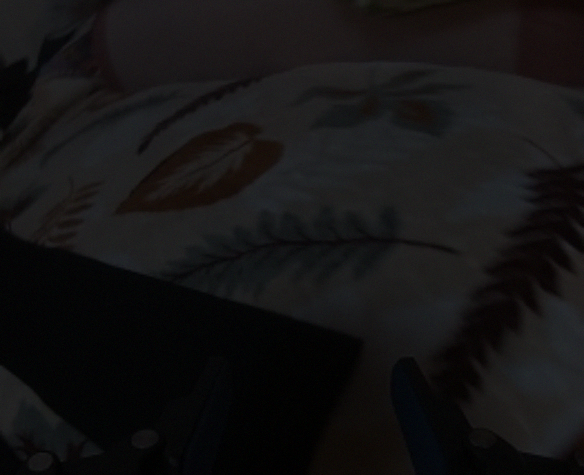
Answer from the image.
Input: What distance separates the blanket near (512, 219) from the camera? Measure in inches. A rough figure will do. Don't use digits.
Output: eight inches
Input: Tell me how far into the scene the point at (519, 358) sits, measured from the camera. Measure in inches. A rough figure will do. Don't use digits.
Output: six inches
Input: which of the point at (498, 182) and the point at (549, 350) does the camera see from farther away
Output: the point at (498, 182)
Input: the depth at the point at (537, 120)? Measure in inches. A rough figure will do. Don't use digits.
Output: ten inches
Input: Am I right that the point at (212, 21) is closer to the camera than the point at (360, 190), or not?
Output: no
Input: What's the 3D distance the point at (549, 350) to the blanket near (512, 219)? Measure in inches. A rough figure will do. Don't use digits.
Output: four inches
